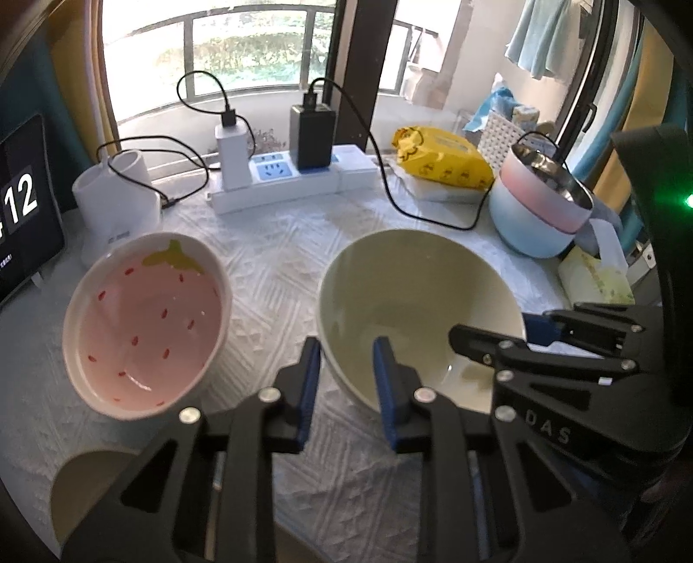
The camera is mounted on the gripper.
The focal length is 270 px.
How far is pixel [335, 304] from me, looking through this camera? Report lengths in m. 0.147 m
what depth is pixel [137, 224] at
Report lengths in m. 0.205 m
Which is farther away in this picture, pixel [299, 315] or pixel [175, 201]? Pixel [175, 201]
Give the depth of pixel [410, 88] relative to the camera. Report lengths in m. 1.597 m
